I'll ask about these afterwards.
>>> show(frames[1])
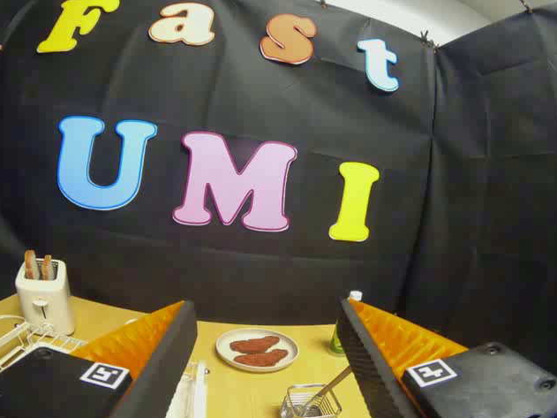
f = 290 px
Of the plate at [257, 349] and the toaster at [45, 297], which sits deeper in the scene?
plate
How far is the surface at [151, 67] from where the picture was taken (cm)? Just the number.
75.7
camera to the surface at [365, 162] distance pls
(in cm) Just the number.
98.0
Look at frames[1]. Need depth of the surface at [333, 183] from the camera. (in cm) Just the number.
95.4
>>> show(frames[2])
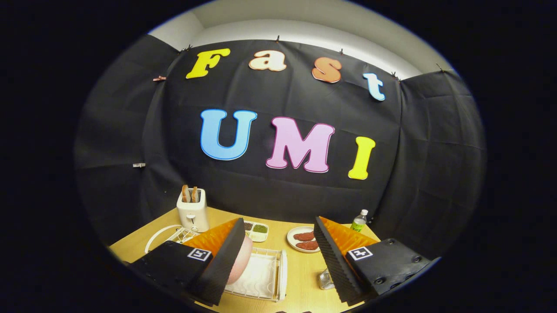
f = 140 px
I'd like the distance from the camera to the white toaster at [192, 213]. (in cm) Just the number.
44.8
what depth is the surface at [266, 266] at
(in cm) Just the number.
36.4
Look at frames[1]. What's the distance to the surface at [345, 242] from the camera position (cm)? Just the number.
98.0
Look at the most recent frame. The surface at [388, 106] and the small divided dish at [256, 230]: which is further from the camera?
surface at [388, 106]
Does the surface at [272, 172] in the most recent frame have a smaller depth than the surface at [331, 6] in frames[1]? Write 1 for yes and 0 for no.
1
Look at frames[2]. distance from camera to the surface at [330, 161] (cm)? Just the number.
79.3
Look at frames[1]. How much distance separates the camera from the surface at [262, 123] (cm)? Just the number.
87.5
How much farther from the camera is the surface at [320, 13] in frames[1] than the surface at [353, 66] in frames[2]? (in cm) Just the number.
19.6
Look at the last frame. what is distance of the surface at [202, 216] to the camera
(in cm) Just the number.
47.6
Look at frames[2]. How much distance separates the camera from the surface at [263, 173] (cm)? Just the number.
76.9
